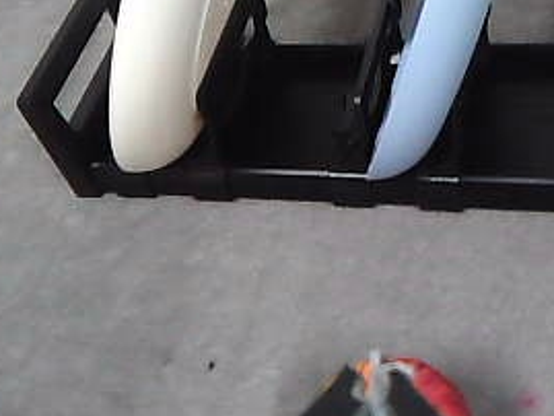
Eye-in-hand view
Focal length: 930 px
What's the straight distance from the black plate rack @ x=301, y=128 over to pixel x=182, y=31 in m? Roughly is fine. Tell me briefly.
About 0.14 m.

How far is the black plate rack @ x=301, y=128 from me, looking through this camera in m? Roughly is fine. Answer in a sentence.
Its depth is about 0.56 m.

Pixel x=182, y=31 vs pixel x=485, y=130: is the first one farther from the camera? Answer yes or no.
no

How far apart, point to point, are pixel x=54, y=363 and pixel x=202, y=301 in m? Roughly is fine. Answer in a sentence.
My estimate is 0.08 m.

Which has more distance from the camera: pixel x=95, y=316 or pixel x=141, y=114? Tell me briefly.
Pixel x=95, y=316, I'd say.

